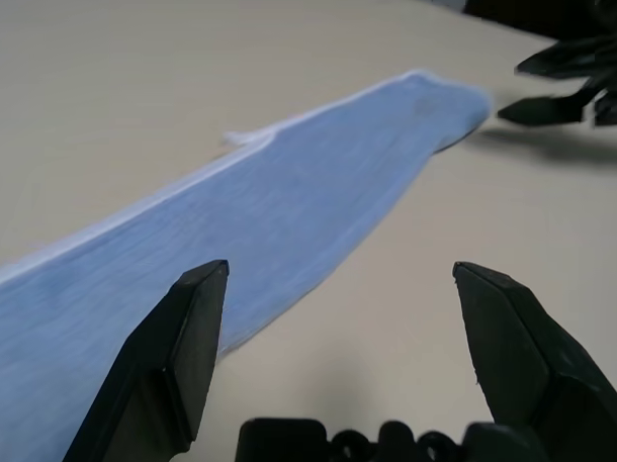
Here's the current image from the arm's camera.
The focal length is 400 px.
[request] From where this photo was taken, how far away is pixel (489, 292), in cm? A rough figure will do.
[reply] Its depth is about 10 cm.
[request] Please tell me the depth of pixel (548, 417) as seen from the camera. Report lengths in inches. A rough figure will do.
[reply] Maybe 3 in.
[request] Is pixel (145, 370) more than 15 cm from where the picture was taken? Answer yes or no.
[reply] No
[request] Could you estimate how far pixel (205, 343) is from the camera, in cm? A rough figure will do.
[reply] Its depth is about 10 cm.
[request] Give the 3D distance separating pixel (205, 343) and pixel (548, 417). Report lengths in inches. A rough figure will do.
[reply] That's roughly 3 in.
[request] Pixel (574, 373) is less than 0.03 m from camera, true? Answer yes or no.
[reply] No
